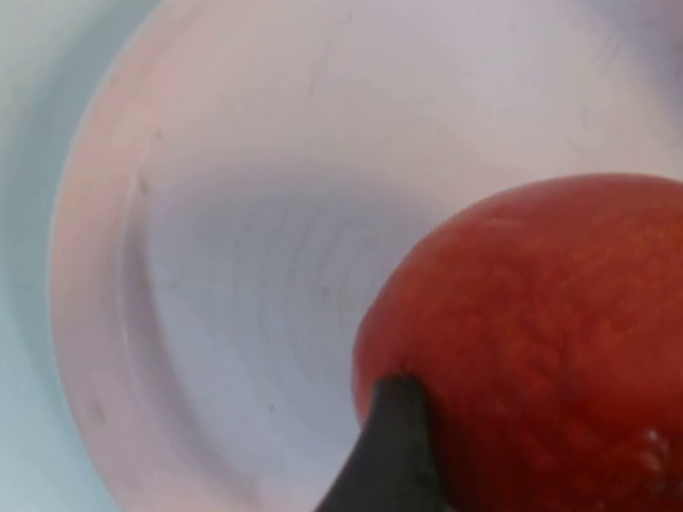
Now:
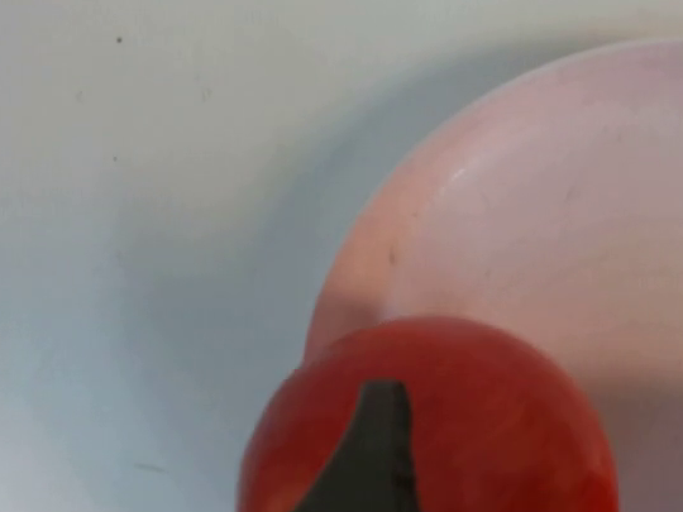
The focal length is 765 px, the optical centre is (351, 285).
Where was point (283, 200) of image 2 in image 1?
[42, 149]
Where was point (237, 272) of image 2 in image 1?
[12, 235]
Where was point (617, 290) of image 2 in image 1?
[397, 187]
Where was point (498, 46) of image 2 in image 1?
out of view
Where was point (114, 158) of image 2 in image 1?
out of view
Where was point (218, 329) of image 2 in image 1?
[6, 299]
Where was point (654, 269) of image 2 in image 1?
[430, 159]
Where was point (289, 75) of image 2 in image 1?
[16, 11]
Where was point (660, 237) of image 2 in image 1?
[429, 123]
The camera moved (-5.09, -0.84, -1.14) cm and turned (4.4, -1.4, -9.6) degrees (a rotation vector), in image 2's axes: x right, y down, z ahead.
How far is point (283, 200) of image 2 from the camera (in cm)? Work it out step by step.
Match in image 1: (42, 149)
Lens distortion: small
Corrected for the turn = (42, 149) rotated by (-4.4, 1.4, 9.6) degrees = (89, 163)
Shift in x = 89 - 283 = -194 px
Pixels from centre = 89 - 351 = -262 px
Depth = (focal length * move right - pixels from centre * move ahead) / shift = (765 * (-5.09) - (-262) * (-1.14)) / (-194) = (-3893.85 - 298.68) / (-194) = -4192.53 / (-194) = 21.6 cm
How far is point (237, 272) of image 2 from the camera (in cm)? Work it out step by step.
Match in image 1: (12, 235)
Lens distortion: small
Corrected for the turn = (12, 235) rotated by (-4.4, 1.4, 9.6) degrees = (44, 240)
Shift in x = 44 - 237 = -193 px
Pixels from centre = 44 - 351 = -307 px
Depth = (focal length * move right - pixels from centre * move ahead) / shift = (765 * (-5.09) - (-307) * (-1.14)) / (-193) = (-3893.85 - 349.98) / (-193) = -4243.83 / (-193) = 22.0 cm
